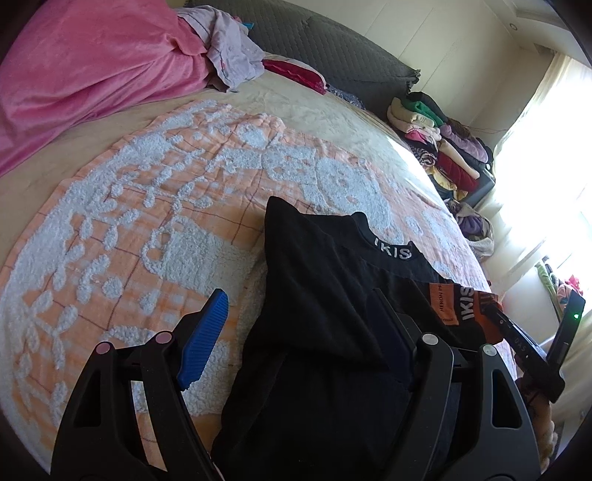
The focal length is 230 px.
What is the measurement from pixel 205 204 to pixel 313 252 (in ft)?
0.440

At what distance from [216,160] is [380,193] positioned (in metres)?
0.369

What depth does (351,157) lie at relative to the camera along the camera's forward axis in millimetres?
584

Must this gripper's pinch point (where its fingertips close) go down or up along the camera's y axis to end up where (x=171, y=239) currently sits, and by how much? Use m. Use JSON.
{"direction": "up", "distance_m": 0.032}

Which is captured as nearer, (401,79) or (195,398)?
(195,398)

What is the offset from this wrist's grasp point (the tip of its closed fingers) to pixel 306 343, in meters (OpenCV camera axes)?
(0.009, 0.050, 0.036)

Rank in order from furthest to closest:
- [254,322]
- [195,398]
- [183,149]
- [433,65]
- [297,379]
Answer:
[433,65] → [183,149] → [254,322] → [297,379] → [195,398]

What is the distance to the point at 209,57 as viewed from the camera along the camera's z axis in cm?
47.2

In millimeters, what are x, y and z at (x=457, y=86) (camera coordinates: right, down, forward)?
(1724, -1594, 1572)

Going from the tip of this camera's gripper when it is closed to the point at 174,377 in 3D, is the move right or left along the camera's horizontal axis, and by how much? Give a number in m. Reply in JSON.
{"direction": "left", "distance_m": 0.038}

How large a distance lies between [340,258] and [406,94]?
2.076 metres

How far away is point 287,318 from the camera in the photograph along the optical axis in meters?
0.174

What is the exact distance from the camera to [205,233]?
0.733 ft

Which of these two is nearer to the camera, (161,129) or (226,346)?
(226,346)

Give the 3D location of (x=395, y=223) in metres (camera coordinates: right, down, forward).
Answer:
(0.207, -0.026, 0.443)

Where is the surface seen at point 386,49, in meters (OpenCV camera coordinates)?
(0.848, -1.735, 1.459)

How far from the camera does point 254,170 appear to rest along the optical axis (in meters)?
0.347

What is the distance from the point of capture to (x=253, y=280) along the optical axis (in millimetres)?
217

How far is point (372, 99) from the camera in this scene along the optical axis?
164.2 cm

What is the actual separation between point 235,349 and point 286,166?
0.315 metres

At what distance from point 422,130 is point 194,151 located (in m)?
1.664

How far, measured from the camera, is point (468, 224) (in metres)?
1.293

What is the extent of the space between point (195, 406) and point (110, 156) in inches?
12.30

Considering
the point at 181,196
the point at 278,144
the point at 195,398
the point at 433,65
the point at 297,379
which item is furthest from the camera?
the point at 433,65

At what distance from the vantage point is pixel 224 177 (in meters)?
0.295

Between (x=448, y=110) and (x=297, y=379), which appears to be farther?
(x=448, y=110)

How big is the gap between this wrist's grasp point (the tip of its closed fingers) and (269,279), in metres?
0.072
